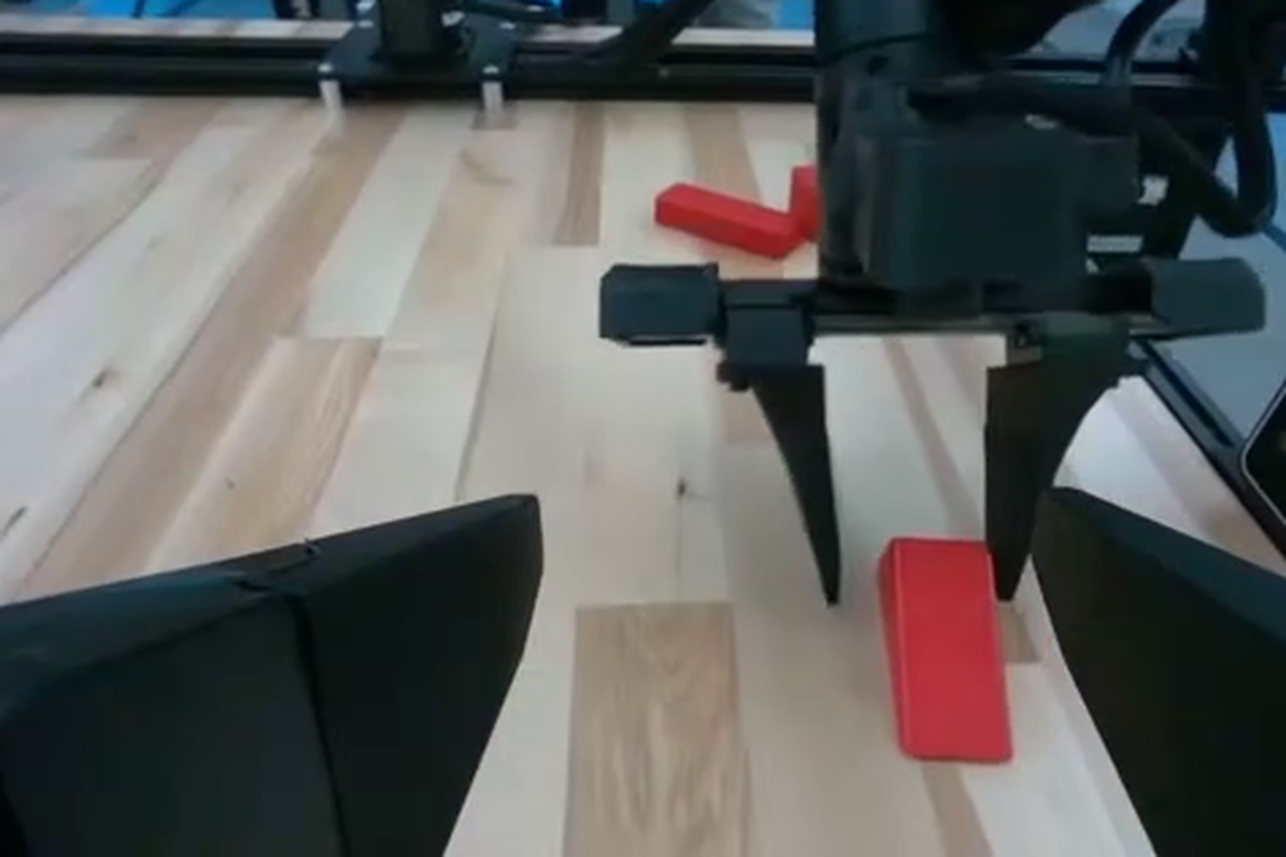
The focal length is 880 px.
The longest visible dimension of the block at pixel x=933, y=571 is 2.4 inches.
The block at pixel x=933, y=571 is roughly 1.2 inches across.
Along the camera's viewing axis, the block at pixel x=933, y=571 is 9.9 inches out.
